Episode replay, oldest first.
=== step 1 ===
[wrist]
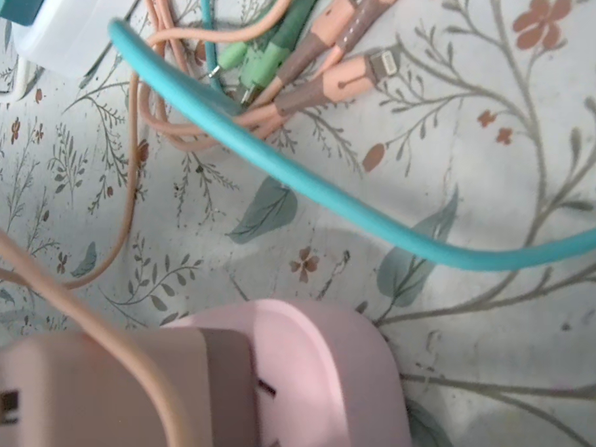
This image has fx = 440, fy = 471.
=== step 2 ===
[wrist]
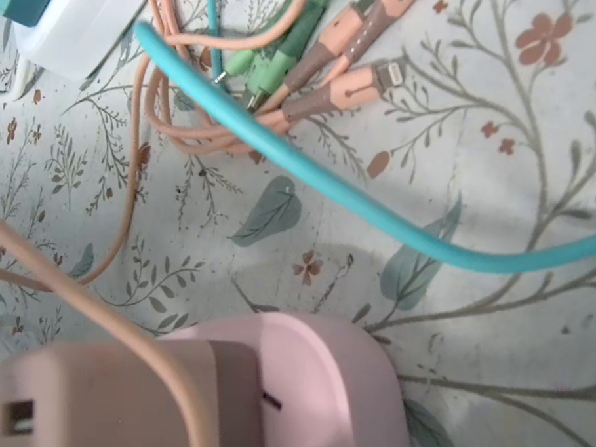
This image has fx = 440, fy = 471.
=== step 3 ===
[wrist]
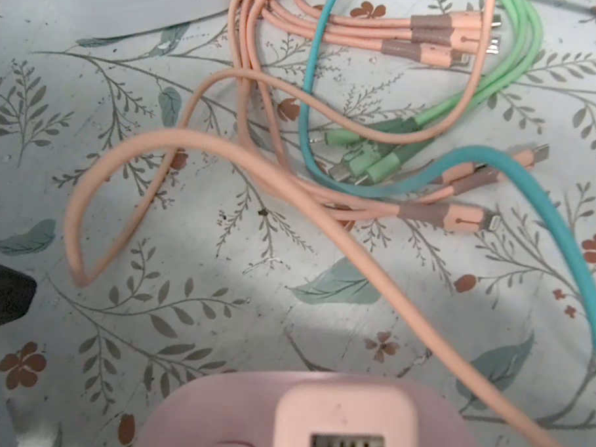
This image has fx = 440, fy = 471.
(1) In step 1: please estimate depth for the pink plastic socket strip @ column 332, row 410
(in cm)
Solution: 9.1 cm
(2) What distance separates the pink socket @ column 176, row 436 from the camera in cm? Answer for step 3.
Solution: 12.3 cm
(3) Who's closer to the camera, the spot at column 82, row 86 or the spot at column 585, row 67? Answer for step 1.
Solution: the spot at column 585, row 67
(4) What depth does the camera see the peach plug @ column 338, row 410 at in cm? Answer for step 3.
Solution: 7.3 cm
